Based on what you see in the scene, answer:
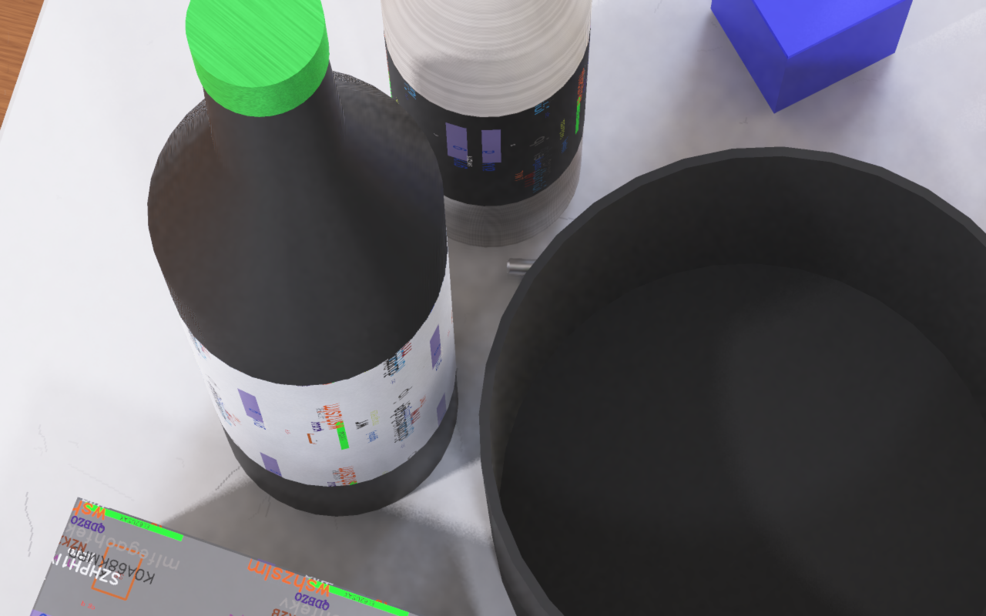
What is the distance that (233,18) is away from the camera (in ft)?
1.910

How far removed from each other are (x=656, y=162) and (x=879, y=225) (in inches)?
3.87

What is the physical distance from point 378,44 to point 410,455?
0.160 meters

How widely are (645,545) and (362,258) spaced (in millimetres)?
220

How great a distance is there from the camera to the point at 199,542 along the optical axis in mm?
782

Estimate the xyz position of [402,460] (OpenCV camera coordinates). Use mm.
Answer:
(-27, 46, 818)

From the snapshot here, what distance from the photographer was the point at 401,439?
2.610ft

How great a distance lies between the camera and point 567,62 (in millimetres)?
764

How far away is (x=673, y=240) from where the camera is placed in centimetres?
84.7

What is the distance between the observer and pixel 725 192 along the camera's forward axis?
81.7 cm

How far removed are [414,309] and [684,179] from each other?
0.432 feet

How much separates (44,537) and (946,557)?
28.4 centimetres

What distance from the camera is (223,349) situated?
701mm

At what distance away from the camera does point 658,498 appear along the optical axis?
85.4 cm

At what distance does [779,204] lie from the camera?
0.827 metres

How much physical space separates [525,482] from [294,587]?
0.106 metres

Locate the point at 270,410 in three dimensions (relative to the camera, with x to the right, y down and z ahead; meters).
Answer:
(-0.061, 0.028, 0.744)

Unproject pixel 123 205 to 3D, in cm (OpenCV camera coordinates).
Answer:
(-12.1, -3.4, 88.9)
